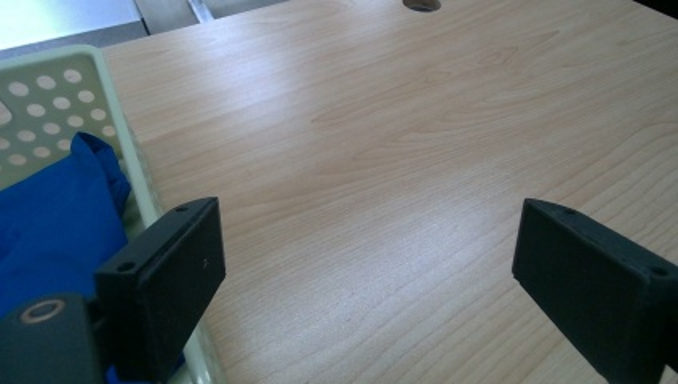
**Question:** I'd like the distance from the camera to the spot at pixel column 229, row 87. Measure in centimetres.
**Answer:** 32.9cm, roughly.

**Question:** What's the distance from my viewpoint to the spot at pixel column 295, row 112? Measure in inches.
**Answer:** Its depth is about 12.2in.

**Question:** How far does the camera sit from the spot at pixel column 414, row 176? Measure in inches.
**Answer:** It's about 10.6in away.

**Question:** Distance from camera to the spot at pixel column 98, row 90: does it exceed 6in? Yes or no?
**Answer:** Yes

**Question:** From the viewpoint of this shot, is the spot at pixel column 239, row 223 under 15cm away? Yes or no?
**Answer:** No

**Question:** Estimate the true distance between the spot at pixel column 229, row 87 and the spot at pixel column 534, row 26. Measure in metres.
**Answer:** It's about 0.360m.

